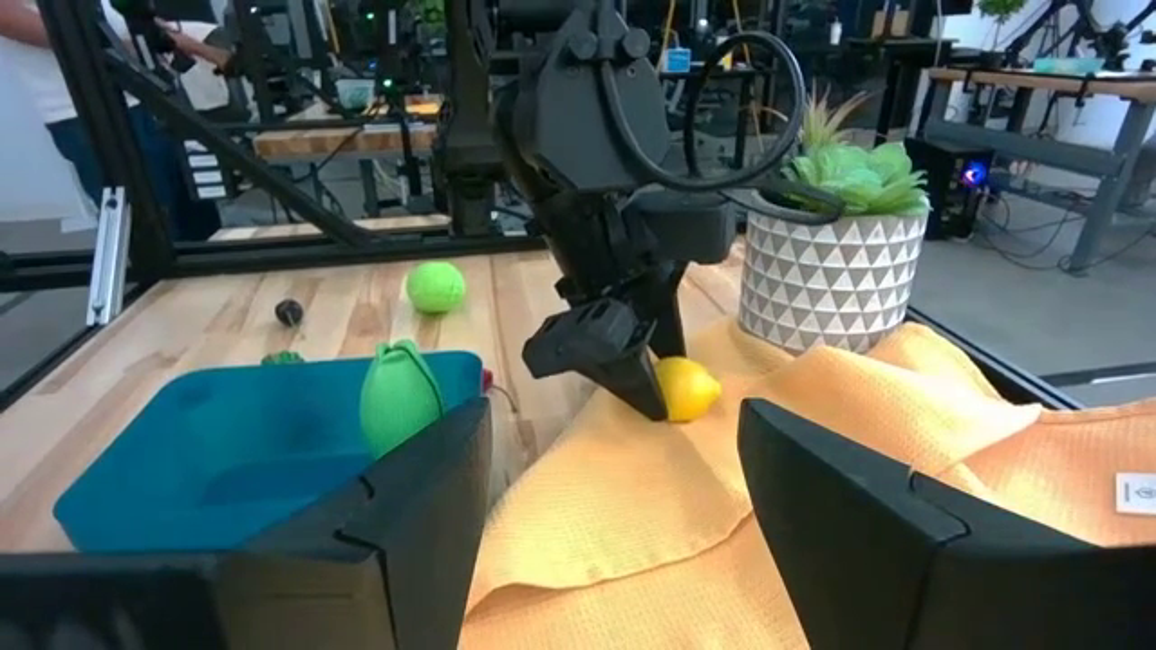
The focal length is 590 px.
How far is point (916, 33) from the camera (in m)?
3.855
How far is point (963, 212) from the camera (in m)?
3.295
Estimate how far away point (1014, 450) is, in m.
0.353
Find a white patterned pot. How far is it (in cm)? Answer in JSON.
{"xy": [828, 273], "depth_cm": 42.4}
